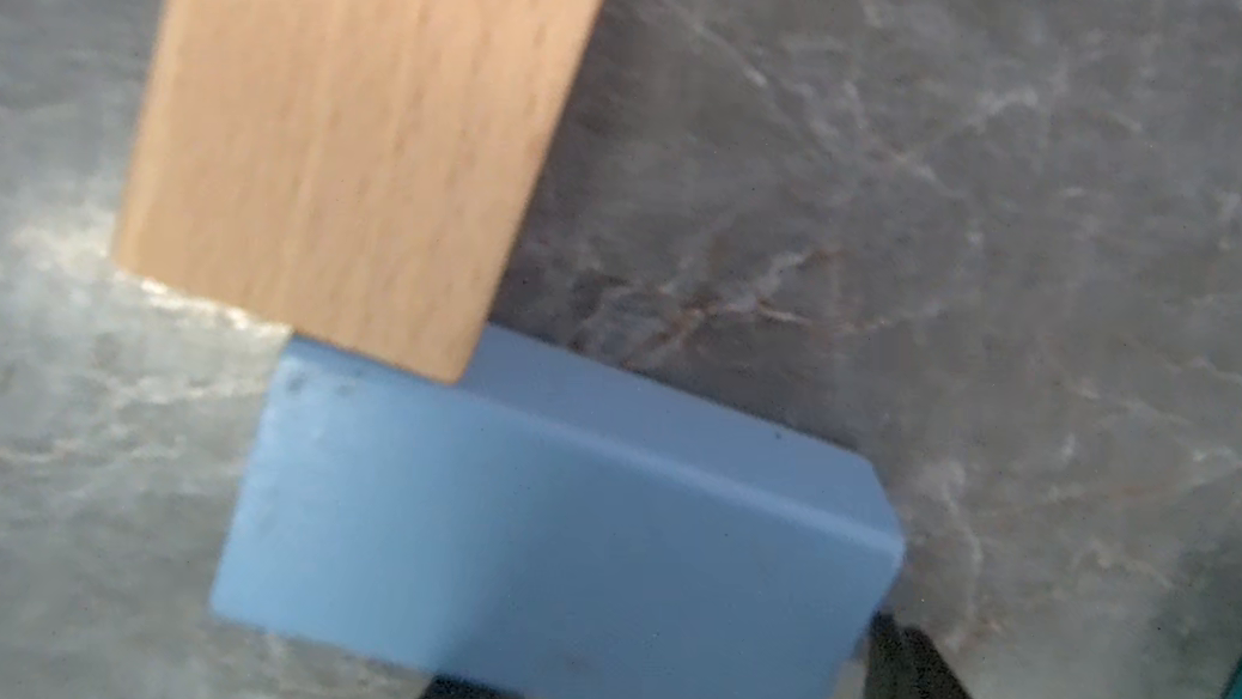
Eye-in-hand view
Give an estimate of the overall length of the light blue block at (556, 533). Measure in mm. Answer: 60mm
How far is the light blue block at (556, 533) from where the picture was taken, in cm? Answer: 7.4cm
